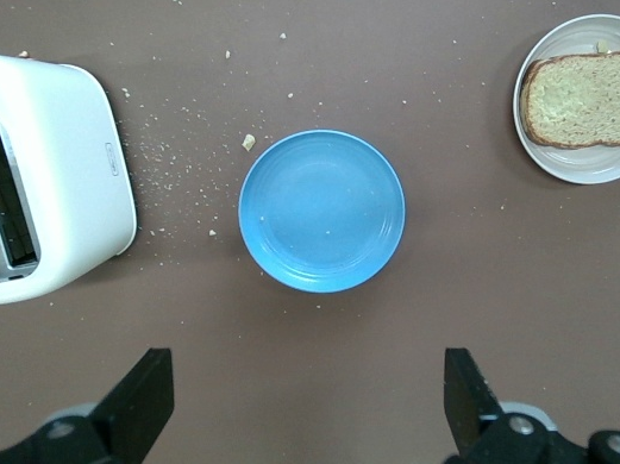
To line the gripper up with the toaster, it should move 252 mm to the left and 73 mm up.
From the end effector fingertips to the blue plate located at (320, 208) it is 405 mm.
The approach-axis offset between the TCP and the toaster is 241 mm.
